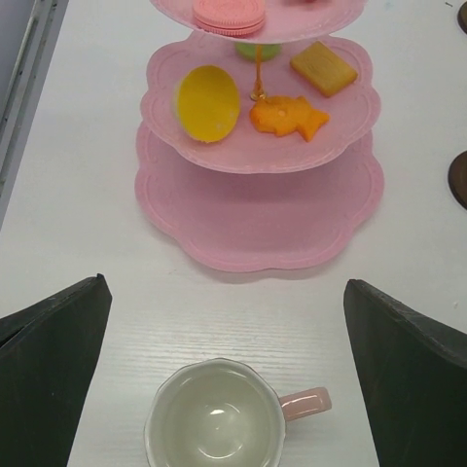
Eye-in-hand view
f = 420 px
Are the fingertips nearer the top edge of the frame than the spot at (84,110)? no
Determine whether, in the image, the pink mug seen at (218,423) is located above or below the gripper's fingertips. below
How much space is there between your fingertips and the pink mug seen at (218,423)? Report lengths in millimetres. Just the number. 177
